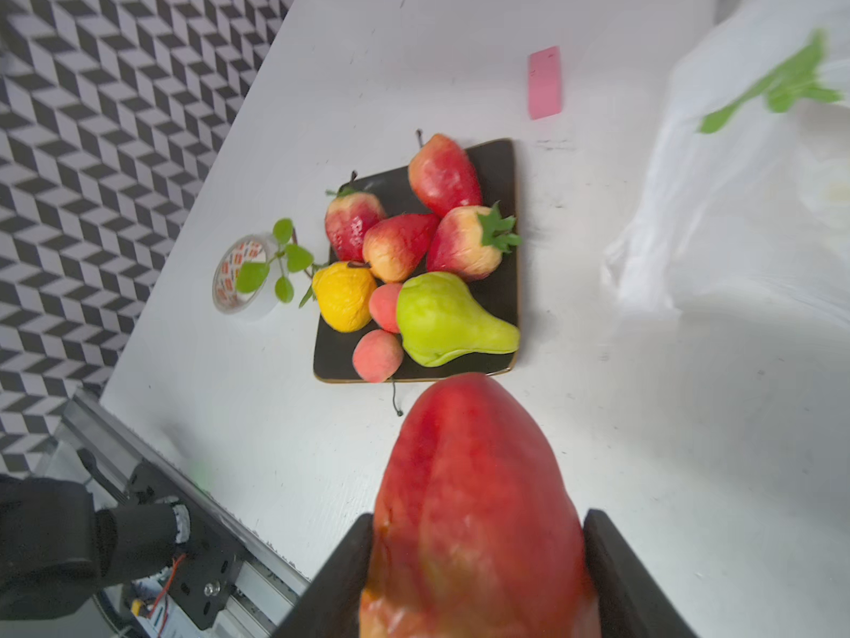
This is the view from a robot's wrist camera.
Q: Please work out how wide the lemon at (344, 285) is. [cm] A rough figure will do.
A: 5 cm
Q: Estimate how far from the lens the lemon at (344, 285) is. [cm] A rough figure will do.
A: 32 cm
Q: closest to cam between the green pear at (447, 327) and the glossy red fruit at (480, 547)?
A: The glossy red fruit
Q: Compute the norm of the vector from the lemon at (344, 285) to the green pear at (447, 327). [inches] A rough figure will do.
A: 5 in
